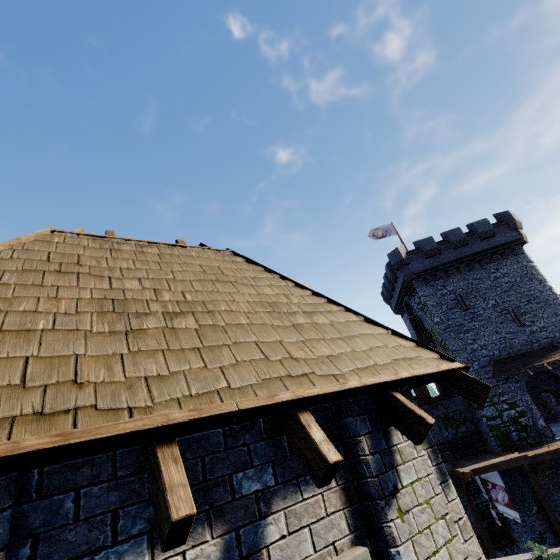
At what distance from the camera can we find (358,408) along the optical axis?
367 centimetres

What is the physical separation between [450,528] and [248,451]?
7.75 ft

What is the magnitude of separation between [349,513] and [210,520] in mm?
1427

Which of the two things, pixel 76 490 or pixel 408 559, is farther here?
pixel 408 559

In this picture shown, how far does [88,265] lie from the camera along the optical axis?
408 centimetres

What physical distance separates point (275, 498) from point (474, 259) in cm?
3123

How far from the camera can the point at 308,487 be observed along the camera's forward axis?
10.3ft

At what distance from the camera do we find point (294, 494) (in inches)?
120

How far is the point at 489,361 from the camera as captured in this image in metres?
25.3

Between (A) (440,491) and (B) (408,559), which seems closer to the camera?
(B) (408,559)

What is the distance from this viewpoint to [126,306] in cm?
345

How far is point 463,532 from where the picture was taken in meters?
3.82

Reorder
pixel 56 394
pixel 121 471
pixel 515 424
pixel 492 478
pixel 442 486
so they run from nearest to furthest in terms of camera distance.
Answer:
pixel 56 394
pixel 121 471
pixel 442 486
pixel 492 478
pixel 515 424

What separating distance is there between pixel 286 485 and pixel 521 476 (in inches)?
1054

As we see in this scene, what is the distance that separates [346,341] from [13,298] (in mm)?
3703

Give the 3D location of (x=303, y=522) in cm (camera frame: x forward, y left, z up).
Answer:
(296, -21, -215)

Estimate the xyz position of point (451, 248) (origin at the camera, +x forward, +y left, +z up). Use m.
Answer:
(29.02, -15.47, 2.88)

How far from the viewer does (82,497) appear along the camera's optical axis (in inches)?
89.5

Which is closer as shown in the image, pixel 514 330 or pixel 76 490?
pixel 76 490

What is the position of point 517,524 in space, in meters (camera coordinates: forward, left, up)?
(20.87, -14.77, -15.17)

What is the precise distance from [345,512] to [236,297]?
2658mm

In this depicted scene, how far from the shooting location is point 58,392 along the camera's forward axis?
2.27m

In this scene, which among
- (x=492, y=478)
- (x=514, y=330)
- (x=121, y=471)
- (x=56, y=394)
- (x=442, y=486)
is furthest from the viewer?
(x=514, y=330)
